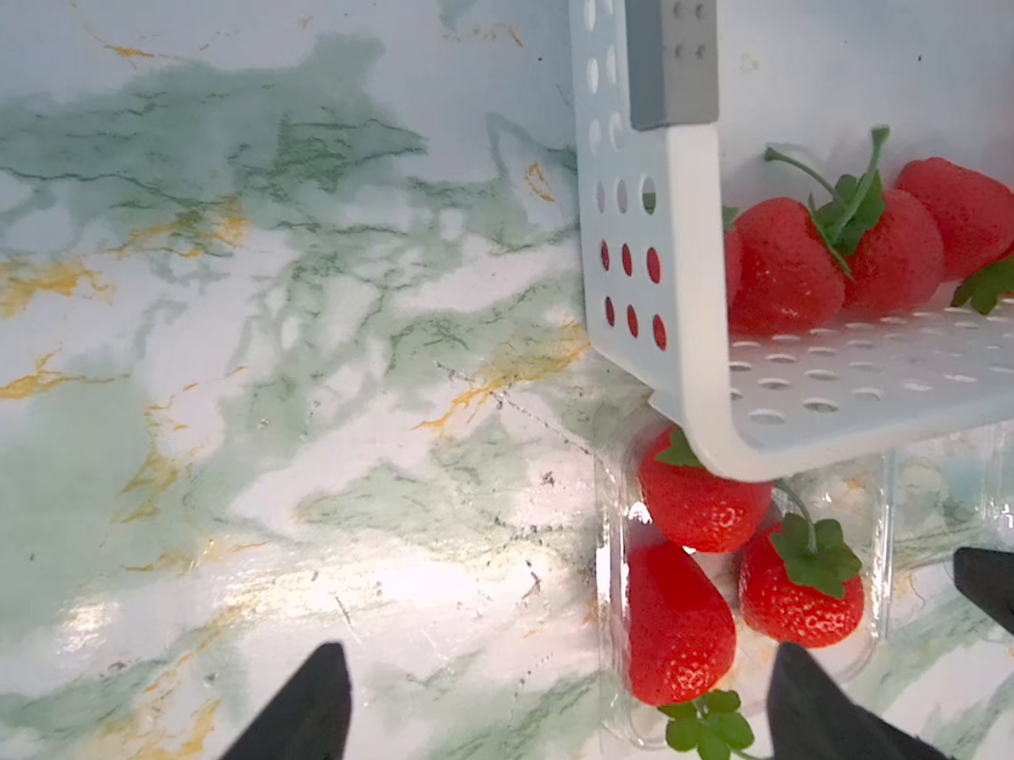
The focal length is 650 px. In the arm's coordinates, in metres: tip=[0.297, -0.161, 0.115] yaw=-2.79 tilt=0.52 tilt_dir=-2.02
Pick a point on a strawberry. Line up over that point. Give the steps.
Strawberry: pixel (705, 509)
Where the gripper would land: (409, 459)
Error right in the image: about 0.084 m
Error up in the image: about -0.016 m
Image right, in the arm's axes = (cos(yaw), sin(yaw)) = (cos(-2.79), sin(-2.79)) = (-0.939, -0.344)
Image up, in the arm's axes = (-sin(yaw), cos(yaw)) = (0.344, -0.939)
Move = error right * image right + error up * image up = 0.084 * (-0.939, -0.344) + (-0.016) * (0.344, -0.939) = (-0.084, -0.014) m
New position = tip + move = (0.297, -0.161) + (-0.084, -0.014) = (0.213, -0.175) m
Length of the move = sqrt((-0.084)^2 + (-0.014)^2) = 0.085 m
Lined up already (within 0.02 m)? 0.085 >= 0.02, so no
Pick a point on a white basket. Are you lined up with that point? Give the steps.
White basket: pixel (912, 10)
Where the gripper would land: (409, 459)
Error right in the image: about 0.180 m
Error up in the image: about 0.135 m
Image right, in the arm's axes = (cos(yaw), sin(yaw)) = (cos(-2.79), sin(-2.79)) = (-0.939, -0.344)
Image up, in the arm's axes = (-sin(yaw), cos(yaw)) = (0.344, -0.939)
Move = error right * image right + error up * image up = 0.180 * (-0.939, -0.344) + 0.135 * (0.344, -0.939) = (-0.123, -0.189) m
New position = tip + move = (0.297, -0.161) + (-0.123, -0.189) = (0.174, -0.350) m
Length of the move = sqrt((-0.123)^2 + (-0.189)^2) = 0.225 m
Lined up (within 0.02 m)? 0.225 >= 0.02, so no
